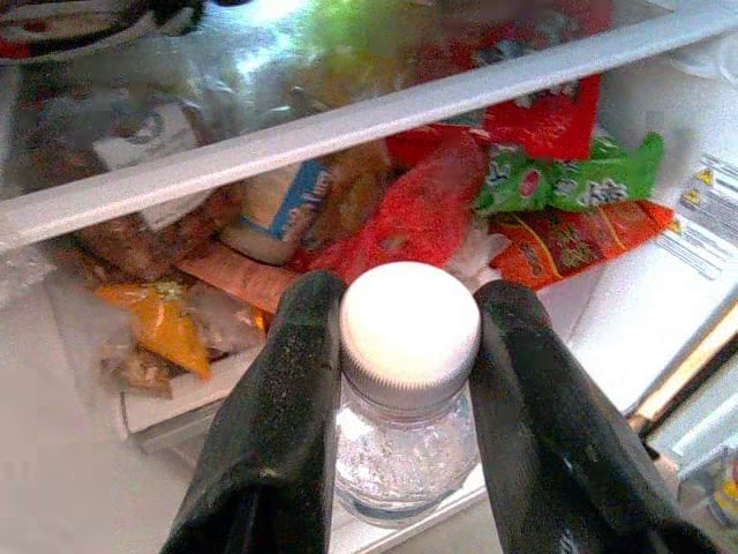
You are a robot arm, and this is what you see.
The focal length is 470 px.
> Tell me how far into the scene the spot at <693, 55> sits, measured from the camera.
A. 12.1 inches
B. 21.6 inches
A.
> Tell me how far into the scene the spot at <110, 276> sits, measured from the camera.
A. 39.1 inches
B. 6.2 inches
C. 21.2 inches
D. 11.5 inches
D.
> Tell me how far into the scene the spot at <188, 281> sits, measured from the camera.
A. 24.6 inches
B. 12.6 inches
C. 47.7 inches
B.
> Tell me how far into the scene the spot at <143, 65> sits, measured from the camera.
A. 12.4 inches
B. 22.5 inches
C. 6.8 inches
A.
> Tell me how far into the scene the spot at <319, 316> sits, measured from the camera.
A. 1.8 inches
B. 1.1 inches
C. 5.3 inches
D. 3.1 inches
D.
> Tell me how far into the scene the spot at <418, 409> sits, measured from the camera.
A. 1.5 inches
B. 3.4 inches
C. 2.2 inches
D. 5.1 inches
B.
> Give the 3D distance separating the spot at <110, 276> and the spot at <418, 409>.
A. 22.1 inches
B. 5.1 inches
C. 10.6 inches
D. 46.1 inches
C.
